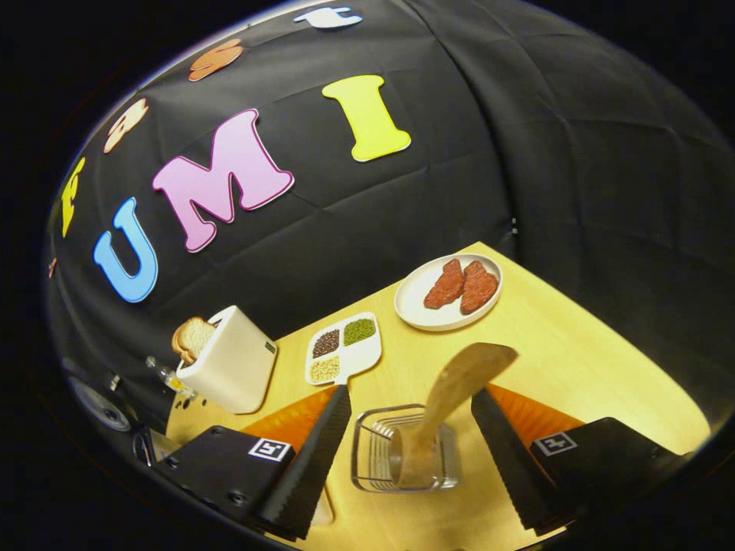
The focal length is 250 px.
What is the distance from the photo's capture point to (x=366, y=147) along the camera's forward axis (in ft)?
1.90

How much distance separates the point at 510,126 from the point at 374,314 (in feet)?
2.36

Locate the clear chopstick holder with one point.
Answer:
(375, 455)

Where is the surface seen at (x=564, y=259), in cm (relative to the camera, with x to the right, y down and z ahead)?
(63.1, -6.7, 60.4)

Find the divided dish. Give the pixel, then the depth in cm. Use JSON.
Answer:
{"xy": [343, 348], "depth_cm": 44.0}

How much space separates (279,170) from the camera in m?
0.56

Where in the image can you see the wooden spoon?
[452, 395]

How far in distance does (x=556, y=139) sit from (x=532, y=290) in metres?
0.50

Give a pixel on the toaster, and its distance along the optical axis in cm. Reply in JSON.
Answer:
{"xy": [230, 368], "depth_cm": 39.5}

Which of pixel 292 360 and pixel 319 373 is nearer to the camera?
pixel 319 373

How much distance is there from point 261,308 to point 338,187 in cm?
43.7

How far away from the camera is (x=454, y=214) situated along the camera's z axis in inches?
27.39

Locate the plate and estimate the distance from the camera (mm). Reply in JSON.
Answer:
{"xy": [413, 299], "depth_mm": 477}

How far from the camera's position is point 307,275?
670mm

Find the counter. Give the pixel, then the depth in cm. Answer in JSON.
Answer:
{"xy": [589, 368], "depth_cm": 17.8}

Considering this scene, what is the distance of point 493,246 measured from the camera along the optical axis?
2.521 ft

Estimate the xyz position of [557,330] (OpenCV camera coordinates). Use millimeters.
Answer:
(255, 86, 252)

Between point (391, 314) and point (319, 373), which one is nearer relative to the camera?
point (319, 373)

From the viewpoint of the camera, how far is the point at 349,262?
68.2 cm

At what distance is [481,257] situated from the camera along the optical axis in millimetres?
446

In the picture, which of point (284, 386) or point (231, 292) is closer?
point (284, 386)

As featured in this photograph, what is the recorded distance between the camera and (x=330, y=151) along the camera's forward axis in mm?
569

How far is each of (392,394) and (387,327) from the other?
159 mm
